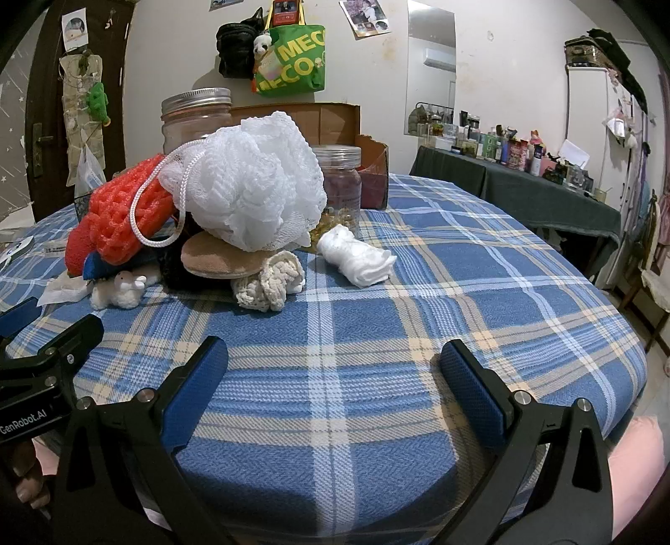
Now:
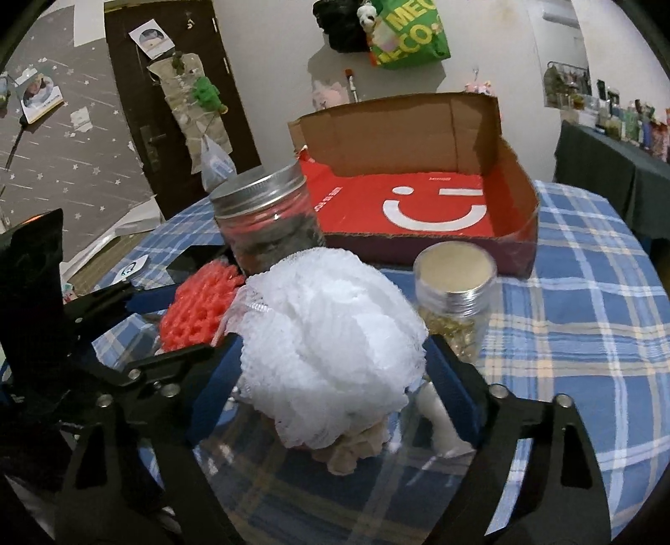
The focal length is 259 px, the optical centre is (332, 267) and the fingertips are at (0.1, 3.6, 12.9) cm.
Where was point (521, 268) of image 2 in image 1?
[378, 203]
